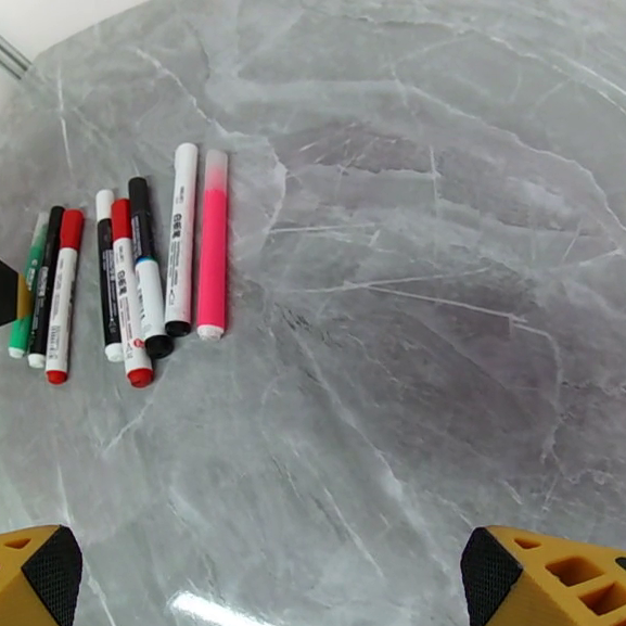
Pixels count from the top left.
Q1. What is the depth value of the pink pen near column 213, row 253? I need it in cm. Digits only.
A1. 27.0

Q2. How far is the red cap near column 72, row 222 from the fingertips, broken down into sideways, up-down and forward-back? I need it in cm. Digits only. Use signs: + is right and down and forward.
A2. (-16.3, -0.6, +28.7)

Q3. Is the pink pen near column 213, row 253 on the left or right of the gripper as seen in the photo?
A3. left

